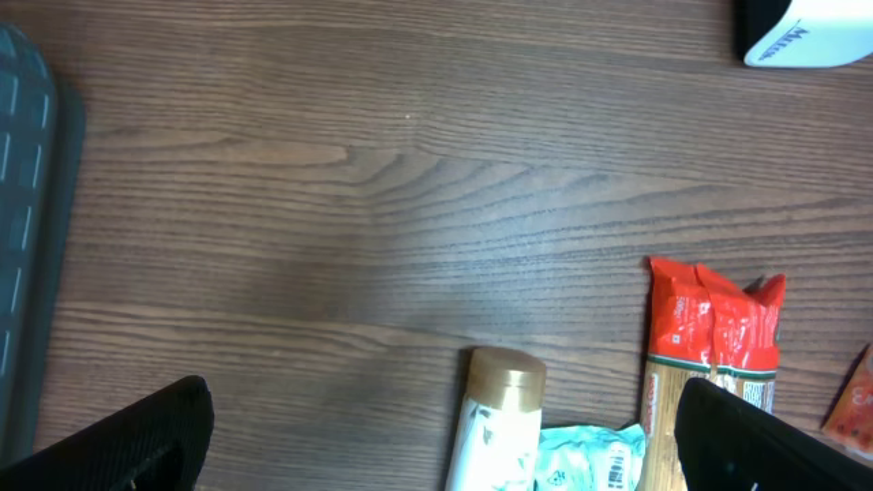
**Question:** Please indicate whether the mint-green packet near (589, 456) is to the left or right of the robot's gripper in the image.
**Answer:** right

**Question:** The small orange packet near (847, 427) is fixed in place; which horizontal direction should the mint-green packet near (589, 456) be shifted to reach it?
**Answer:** right

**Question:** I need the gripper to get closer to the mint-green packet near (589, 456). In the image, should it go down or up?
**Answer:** down

